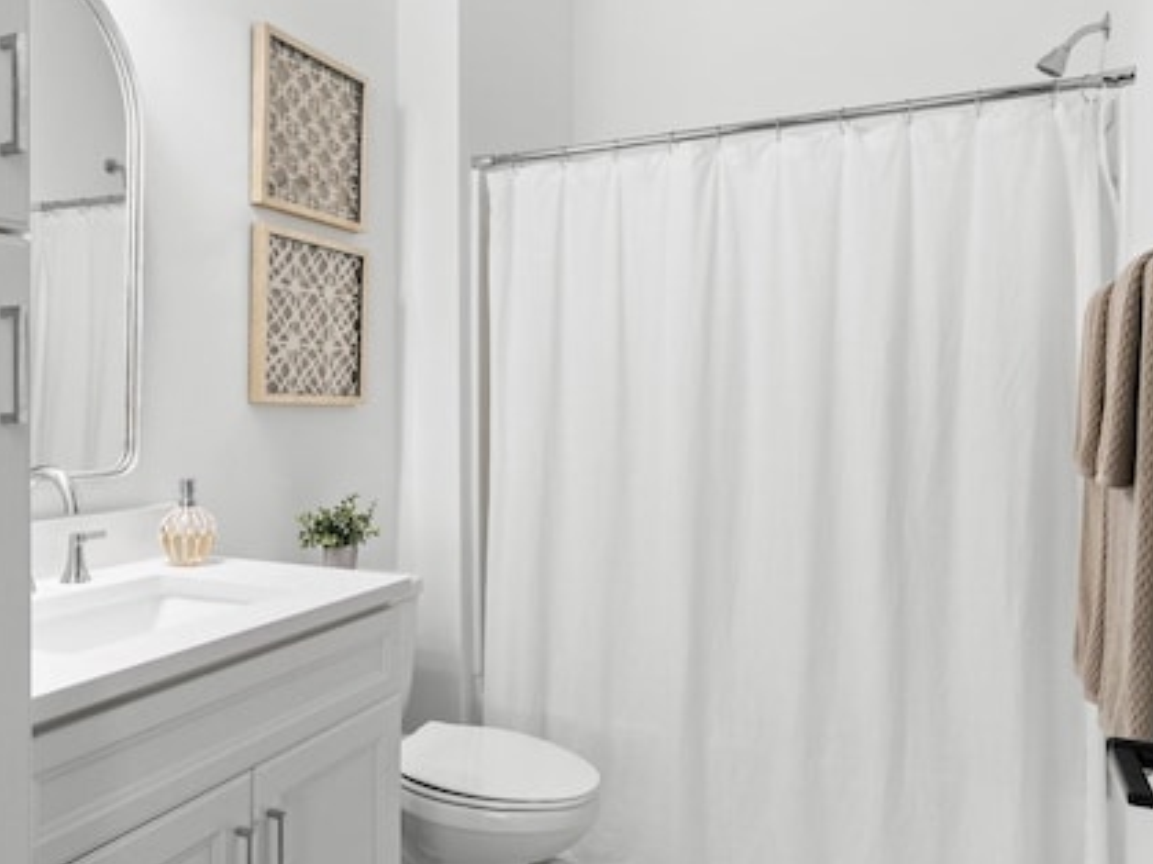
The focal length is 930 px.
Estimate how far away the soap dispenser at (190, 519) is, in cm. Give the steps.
Endpoints: (188, 477), (188, 567)
True size ~ 16.2 cm
Apparent size = 567 - 477 = 90 px
Depth = focal length * true size / apparent size = 930 * 16.2 / 90 = 167.4 cm
